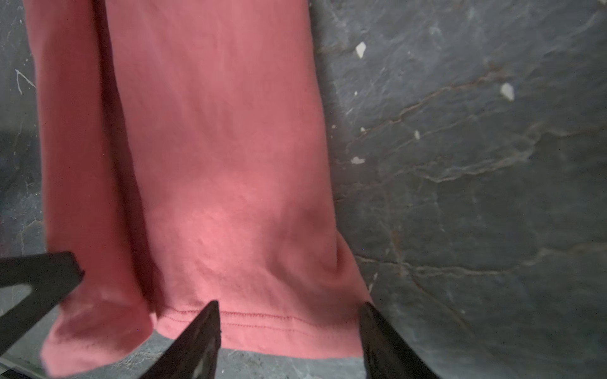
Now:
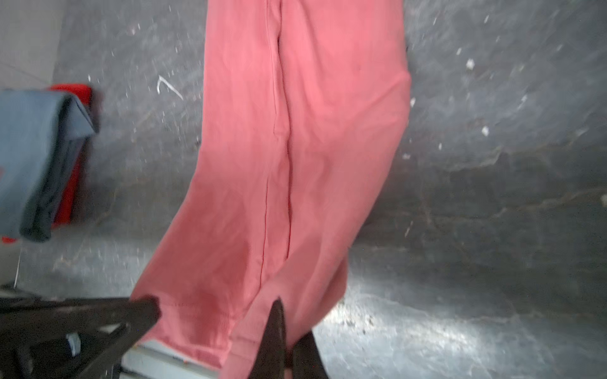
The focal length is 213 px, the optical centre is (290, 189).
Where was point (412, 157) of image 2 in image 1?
[368, 159]
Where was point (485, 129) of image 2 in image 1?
[507, 86]
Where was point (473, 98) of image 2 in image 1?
[482, 18]
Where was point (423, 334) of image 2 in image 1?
out of view
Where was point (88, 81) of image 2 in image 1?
out of view
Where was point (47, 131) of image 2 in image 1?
out of view
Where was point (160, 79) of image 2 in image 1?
[17, 73]
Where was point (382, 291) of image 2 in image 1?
[340, 378]
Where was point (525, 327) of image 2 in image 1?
out of view
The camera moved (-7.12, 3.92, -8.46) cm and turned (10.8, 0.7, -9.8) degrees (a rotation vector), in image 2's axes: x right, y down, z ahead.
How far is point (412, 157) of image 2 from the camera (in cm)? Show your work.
Same point in image 1: (368, 159)
Lens distortion: small
Without the rotation = (368, 159) rotated by (-10.8, -0.7, 9.8) degrees = (365, 213)
Parallax in y = 213 − 157 = 56 px
Pixels from centre = 213 − 189 = 24 px
Depth = (focal length × move down − pixels from centre × move ahead) ÷ parallax = (213 × 3.92 − 24 × (-8.46)) ÷ 56 = (834.96 − (-203.04)) ÷ 56 = 1038 ÷ 56 = 18.5 cm
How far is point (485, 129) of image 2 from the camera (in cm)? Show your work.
Same point in image 1: (507, 86)
Lens distortion: small
Without the rotation = (507, 86) rotated by (-10.8, -0.7, 9.8) degrees = (501, 167)
Parallax in y = 167 − 129 = 38 px
Pixels from centre = 167 − 189 = -22 px
Depth = (focal length × move down − pixels from centre × move ahead) ÷ parallax = (213 × 3.92 − (-22) × (-8.46)) ÷ 38 = (834.96 − 186.12) ÷ 38 = 648.84 ÷ 38 = 17.1 cm
